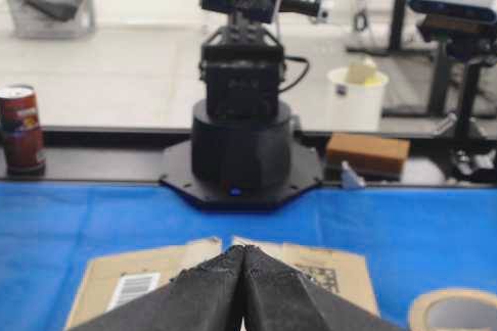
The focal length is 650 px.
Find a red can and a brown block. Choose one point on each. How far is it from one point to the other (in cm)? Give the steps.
Red can: at (19, 129), depth ≈ 84.3 cm
Brown block: at (366, 154), depth ≈ 86.2 cm
Offset across the image ≈ 45.5 cm
Depth offset = 86.2 − 84.3 = 1.9 cm
Total distance = √(offset across the image² + depth offset²) = √(45.5² + 1.9²) = 45.5 cm
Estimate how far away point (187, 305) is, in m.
0.097
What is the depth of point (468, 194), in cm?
81.7
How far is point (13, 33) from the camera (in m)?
4.249
